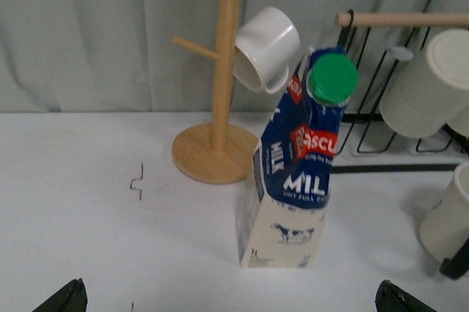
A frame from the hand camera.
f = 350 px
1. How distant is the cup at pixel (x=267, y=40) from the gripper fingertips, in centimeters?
35.1 cm
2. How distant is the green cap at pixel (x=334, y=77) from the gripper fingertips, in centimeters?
17.6 cm
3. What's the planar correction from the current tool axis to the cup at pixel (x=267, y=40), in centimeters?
right by 7.4 cm, up by 3.7 cm
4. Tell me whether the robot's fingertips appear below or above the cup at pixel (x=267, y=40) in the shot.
below
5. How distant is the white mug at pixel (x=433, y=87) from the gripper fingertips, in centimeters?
38.0 cm
